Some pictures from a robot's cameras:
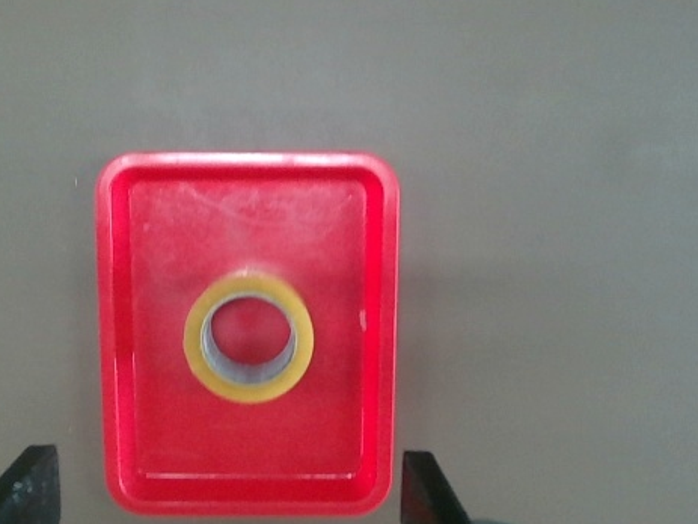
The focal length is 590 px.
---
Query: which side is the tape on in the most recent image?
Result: left
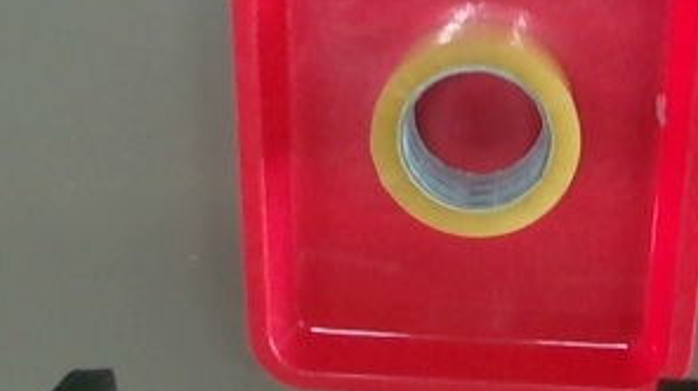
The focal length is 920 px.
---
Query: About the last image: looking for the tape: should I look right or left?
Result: right
